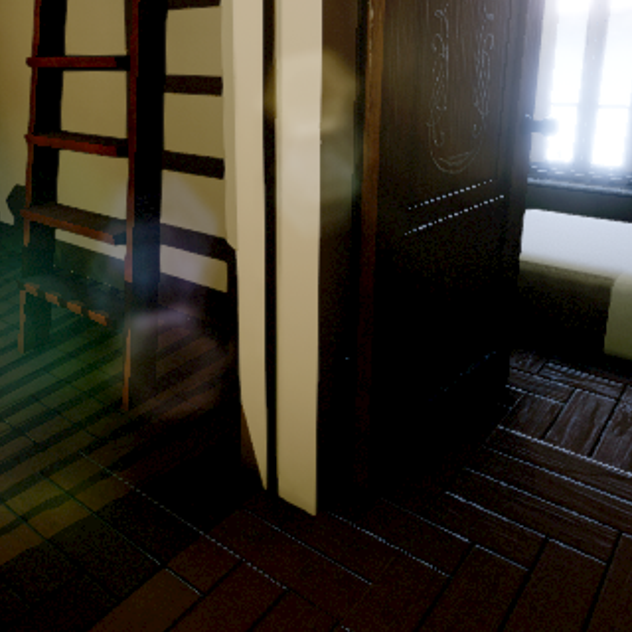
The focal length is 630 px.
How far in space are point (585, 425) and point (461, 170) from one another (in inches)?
39.8

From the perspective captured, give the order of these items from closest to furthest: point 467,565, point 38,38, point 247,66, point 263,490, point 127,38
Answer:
point 247,66 → point 467,565 → point 263,490 → point 38,38 → point 127,38

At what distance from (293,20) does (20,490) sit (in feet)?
5.08

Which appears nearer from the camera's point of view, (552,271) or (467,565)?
(467,565)

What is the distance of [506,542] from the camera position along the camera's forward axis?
185 centimetres

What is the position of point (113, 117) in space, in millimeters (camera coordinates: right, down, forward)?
(-1013, -994, 2948)

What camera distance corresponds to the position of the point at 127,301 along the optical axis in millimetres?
2205

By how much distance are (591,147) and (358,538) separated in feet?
12.2

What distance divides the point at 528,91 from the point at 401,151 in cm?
77

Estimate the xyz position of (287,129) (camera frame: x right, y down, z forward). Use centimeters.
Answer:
(-7, -46, 150)

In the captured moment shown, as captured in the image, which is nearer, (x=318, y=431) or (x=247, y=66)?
(x=247, y=66)

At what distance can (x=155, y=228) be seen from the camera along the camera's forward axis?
2.20m

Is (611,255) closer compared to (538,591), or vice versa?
(538,591)

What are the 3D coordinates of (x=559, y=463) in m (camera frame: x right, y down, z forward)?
(0.74, 0.43, 2.16)

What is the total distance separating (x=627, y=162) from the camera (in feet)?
14.1

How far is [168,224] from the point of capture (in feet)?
9.71

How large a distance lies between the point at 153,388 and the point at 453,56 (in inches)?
61.2

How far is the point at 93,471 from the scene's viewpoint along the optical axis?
6.58 feet

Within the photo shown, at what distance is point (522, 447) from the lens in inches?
87.7

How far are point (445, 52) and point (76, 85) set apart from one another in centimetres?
214

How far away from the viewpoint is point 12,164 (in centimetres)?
362

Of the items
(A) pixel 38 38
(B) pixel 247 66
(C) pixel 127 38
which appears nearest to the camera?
(B) pixel 247 66

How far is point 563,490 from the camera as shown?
6.71 ft
